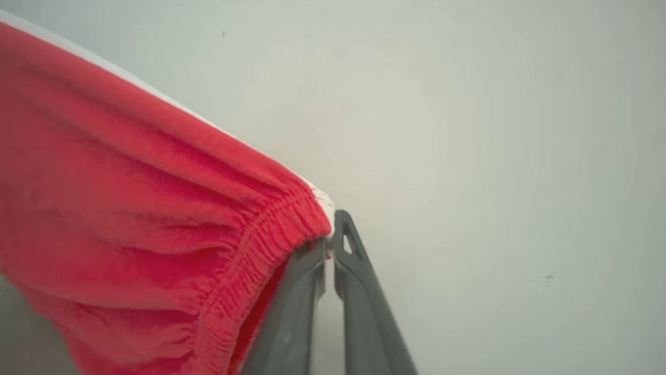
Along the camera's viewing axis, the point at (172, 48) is 19.6 inches out.
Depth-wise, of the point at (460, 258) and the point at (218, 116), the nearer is the point at (460, 258).
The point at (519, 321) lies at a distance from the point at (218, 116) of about 20.7 inches.
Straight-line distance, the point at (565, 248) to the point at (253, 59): 18.7 inches.
